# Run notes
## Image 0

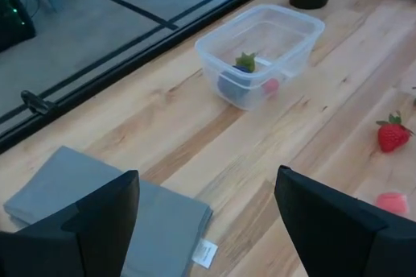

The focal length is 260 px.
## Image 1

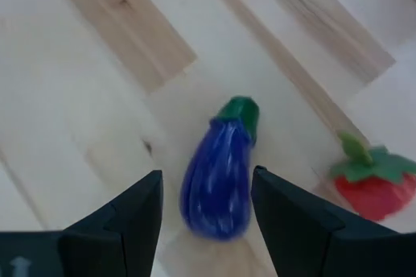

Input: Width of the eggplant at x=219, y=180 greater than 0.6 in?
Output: yes
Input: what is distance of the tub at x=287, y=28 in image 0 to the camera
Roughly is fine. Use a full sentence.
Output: The estimated depth of the tub at x=287, y=28 in image 0 from the camera is 17 in.
